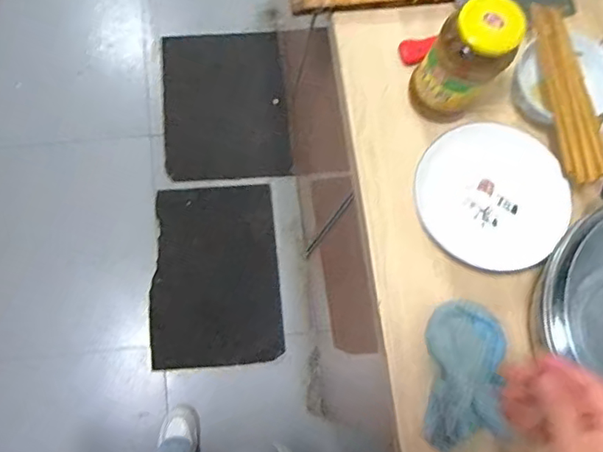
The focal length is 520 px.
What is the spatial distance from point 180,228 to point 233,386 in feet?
1.44

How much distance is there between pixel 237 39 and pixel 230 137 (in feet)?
0.87

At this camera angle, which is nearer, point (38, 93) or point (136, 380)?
point (136, 380)

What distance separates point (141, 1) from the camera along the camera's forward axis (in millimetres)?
1526

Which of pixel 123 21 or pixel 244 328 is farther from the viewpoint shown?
pixel 123 21

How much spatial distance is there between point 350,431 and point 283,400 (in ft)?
0.59

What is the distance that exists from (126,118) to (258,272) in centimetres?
60.4

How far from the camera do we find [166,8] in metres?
1.54

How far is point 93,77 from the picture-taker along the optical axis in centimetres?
148.3

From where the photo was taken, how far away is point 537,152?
0.72m

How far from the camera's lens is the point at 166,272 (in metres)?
1.35

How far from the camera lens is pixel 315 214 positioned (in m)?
1.38

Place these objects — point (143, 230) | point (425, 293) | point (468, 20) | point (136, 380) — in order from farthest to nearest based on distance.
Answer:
point (143, 230)
point (136, 380)
point (425, 293)
point (468, 20)

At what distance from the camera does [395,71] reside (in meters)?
0.75

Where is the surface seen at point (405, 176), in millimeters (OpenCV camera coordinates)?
(134, -66, 722)

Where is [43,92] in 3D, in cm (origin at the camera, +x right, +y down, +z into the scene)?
(-76.1, -39.5, 145.0)

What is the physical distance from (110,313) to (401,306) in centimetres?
93.9

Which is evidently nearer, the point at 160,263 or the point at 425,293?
the point at 425,293

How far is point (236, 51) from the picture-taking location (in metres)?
1.45

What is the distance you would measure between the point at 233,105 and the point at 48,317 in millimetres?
798

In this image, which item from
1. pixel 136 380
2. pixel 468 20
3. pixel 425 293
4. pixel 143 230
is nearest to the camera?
pixel 468 20

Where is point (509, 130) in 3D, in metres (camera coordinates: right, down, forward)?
(0.262, -0.123, 0.716)

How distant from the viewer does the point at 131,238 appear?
1.41 meters
